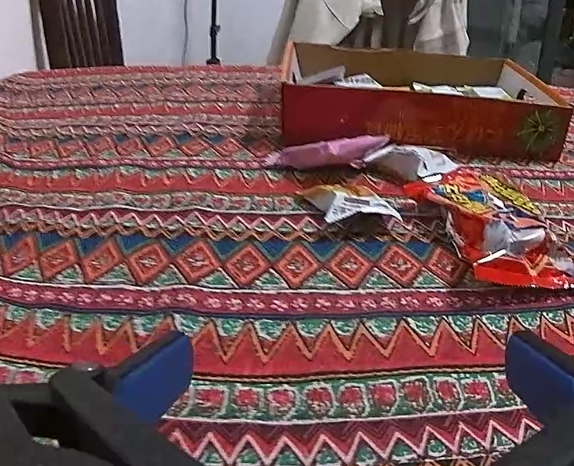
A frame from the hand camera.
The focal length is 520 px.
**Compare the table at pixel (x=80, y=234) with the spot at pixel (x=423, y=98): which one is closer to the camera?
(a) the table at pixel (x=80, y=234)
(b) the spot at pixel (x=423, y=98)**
a

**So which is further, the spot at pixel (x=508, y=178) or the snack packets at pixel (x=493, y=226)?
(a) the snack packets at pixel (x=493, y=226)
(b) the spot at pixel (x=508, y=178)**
b

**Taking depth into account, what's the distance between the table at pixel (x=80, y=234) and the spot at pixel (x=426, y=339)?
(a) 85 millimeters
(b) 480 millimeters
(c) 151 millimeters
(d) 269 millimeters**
d

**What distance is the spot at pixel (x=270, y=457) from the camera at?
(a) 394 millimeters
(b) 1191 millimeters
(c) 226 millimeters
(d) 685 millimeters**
c

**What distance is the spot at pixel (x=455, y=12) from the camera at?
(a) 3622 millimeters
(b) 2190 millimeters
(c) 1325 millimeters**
c

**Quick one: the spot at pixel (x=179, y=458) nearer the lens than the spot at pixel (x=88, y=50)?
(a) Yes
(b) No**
a

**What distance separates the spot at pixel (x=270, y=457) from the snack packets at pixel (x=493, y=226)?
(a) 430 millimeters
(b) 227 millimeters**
b

